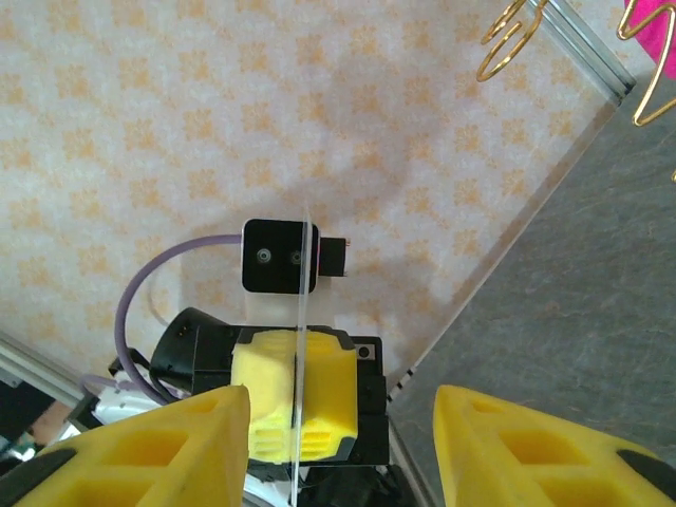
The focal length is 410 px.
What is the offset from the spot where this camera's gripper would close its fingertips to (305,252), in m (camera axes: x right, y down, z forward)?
(-0.020, -0.034, 0.128)

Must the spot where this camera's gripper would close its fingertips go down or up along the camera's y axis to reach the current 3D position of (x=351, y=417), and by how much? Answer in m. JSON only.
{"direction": "down", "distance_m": 0.028}

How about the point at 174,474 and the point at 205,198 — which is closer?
the point at 174,474

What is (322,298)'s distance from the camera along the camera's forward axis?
0.235 metres

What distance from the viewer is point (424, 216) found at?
75.3 cm

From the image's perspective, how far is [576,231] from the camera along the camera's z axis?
578 millimetres

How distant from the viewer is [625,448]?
64 mm

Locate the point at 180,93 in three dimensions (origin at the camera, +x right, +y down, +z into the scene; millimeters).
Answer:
(-263, -254, 665)

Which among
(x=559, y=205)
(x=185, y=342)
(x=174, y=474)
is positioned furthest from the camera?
(x=559, y=205)

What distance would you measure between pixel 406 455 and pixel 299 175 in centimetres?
46.5

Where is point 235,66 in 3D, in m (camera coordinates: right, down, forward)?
(-0.175, -0.301, 0.671)

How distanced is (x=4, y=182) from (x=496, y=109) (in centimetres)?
83.4

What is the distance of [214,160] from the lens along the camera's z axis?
0.685m

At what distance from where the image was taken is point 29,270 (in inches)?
26.26

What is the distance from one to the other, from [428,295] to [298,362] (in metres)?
0.655

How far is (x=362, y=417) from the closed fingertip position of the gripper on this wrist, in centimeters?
12.4

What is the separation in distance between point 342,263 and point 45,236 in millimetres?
645

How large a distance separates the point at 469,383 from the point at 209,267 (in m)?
0.460

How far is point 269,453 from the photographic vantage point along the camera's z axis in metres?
0.165

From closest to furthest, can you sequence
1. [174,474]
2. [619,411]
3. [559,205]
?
[174,474]
[619,411]
[559,205]

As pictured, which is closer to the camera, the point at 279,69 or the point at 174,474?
the point at 174,474

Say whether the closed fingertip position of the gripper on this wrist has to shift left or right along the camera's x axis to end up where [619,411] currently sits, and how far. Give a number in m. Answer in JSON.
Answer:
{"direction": "right", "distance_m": 0.250}

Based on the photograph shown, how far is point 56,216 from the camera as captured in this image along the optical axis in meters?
0.662

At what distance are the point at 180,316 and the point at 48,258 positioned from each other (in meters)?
0.526

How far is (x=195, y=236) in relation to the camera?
0.697m

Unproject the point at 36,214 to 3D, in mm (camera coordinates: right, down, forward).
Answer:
(-492, -57, 658)

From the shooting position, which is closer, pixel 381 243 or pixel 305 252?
pixel 305 252
